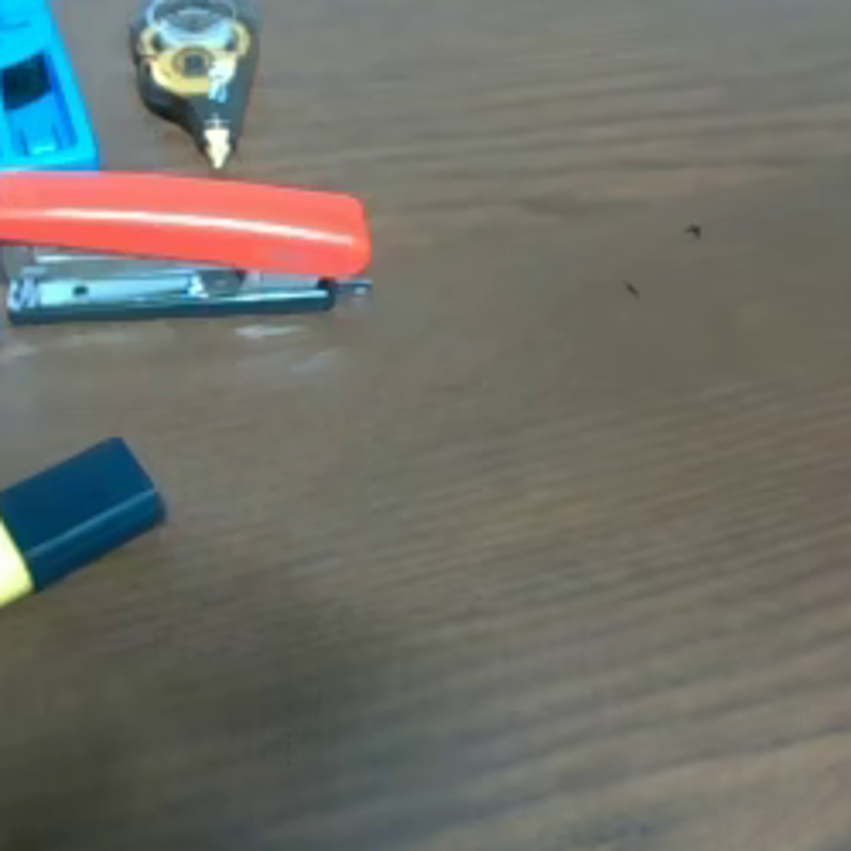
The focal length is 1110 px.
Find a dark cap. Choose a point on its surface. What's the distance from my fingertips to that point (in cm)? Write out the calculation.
Where the fingertips would meet: at (369, 735), depth ≈ 9.5 cm
Dark cap: at (80, 507), depth ≈ 25.2 cm
Forward = object depth - fingertip depth = 25.2 - 9.5 = 15.7 cm
Right of the fingertips ≈ -6.7 cm
Down from the fingertips ≈ 0.4 cm
Distance = √(forward² + right² + down²) = √(15.7² + (-6.7)² + 0.4²) = 17.1 cm
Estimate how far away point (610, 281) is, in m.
0.337
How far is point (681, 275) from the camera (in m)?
0.342
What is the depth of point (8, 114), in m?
0.352
